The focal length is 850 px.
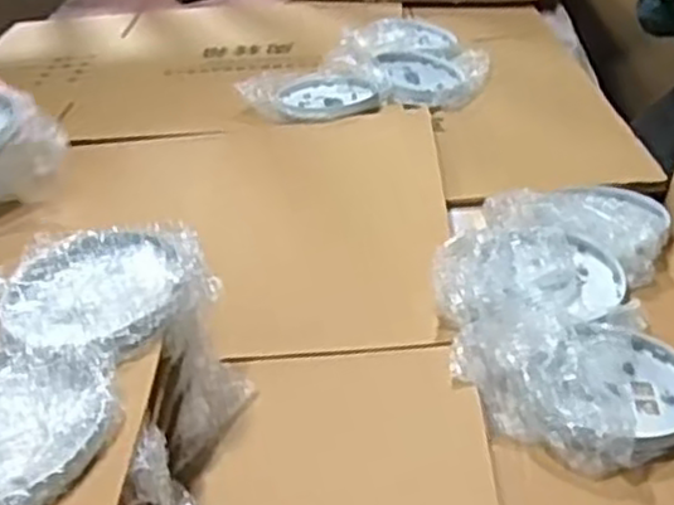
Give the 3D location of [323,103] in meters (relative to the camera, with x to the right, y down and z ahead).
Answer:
(-0.019, -0.196, 1.119)

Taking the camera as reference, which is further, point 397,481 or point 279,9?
point 279,9

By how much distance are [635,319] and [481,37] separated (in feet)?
2.290

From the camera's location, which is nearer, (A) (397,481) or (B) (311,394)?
(A) (397,481)

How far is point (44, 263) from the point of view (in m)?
0.642

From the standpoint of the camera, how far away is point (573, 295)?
0.786 meters

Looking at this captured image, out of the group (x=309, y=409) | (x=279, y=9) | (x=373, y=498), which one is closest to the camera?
(x=373, y=498)

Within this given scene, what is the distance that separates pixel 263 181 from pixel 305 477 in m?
0.452

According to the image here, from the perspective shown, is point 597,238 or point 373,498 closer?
point 373,498

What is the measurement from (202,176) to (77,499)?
0.598m

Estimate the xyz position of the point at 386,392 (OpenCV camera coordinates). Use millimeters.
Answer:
(39, 113, 687)

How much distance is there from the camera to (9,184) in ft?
3.110

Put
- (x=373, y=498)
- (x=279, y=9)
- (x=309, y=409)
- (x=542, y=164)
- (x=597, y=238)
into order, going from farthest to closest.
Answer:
(x=279, y=9), (x=542, y=164), (x=597, y=238), (x=309, y=409), (x=373, y=498)

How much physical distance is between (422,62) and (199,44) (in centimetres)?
36.9

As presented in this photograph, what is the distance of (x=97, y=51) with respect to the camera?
1.354 metres

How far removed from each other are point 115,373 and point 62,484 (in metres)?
0.084

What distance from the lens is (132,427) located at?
20.01 inches

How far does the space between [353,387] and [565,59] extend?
744mm

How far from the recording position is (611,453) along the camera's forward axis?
62.0 cm

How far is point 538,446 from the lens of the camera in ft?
2.143

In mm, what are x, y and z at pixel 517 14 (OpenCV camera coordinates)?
(290, -386, 1390)

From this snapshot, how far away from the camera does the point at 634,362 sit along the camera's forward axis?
719 mm

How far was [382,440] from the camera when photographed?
65.2cm
